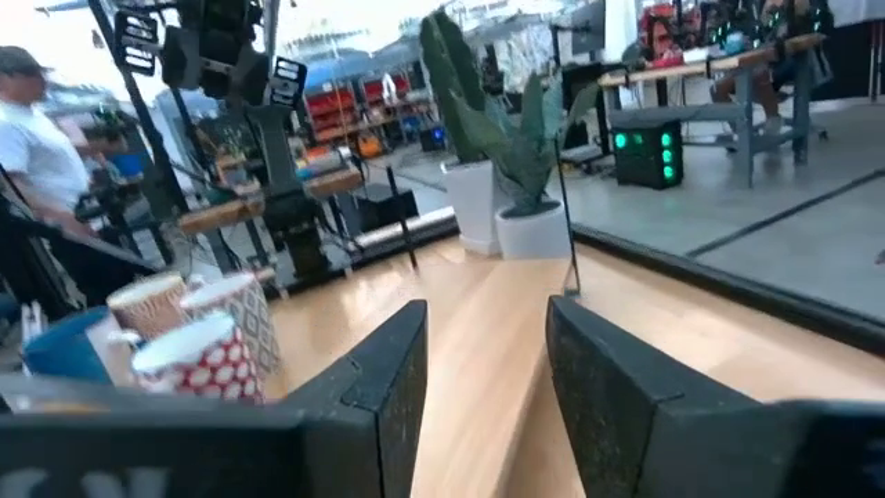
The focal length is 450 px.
Prompt: How much jaw opening does the red-and-white patterned mug at pixel (195, 361) require?
Response: 8.3 cm

Prompt: closer one? the blue mug at pixel (80, 350) / the red-and-white patterned mug at pixel (195, 361)
Response: The red-and-white patterned mug

Prompt: Distance from the red-and-white patterned mug at pixel (195, 361) to the blue mug at pixel (80, 350)?
Response: 24.4 cm

